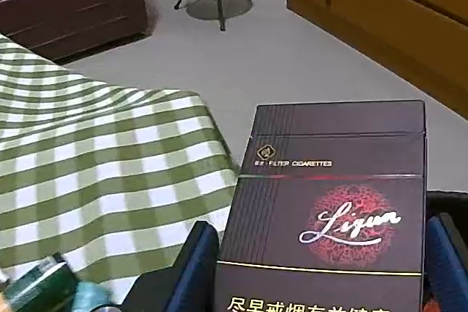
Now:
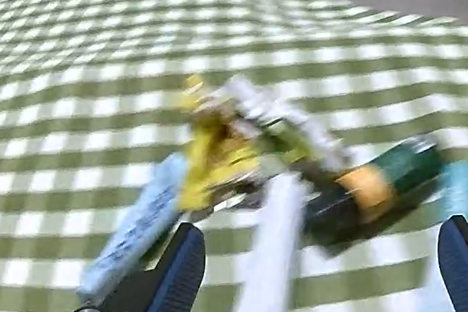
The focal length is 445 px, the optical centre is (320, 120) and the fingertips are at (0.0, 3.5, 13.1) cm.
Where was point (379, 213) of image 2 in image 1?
out of view
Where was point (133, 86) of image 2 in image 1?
out of view
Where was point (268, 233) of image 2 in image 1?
out of view
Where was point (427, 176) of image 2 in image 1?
[55, 302]
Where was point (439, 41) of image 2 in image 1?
[139, 124]
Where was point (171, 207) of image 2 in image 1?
out of view
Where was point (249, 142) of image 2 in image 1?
out of view
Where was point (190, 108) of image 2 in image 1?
out of view
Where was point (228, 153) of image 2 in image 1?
out of view
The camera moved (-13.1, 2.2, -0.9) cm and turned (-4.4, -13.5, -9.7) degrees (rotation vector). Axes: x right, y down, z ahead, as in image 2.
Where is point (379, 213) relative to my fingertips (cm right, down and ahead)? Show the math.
Match in image 1: out of view, so can't triangulate
Estimated depth ≈ 18.2 cm
Right of the camera = (x - centre x) × depth / focal length = (379 - 320) × 18.2 / 445 = 2.4 cm
Down from the camera = (y - centre y) × depth / focal length = (213 - 120) × 18.2 / 445 = 3.8 cm
From the fingertips = (right, down, depth) - fingertips = (2.4, 3.8, 18.2) - (0.0, 3.5, 13.1) = (2.4, 0.3, 5.1) cm
Is that point where the fingertips would close? no
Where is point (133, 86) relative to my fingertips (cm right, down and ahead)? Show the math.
Match in image 1: out of view, so can't triangulate
Estimated depth ≈ 25.3 cm
Right of the camera ≈ -11.4 cm
Down from the camera ≈ -2.1 cm
From the fingertips = (right, down, depth) - fingertips = (-11.4, -2.1, 25.3) - (0.0, 3.5, 13.1) = (-11.4, -5.6, 12.2) cm
Is that point where the fingertips would close? no
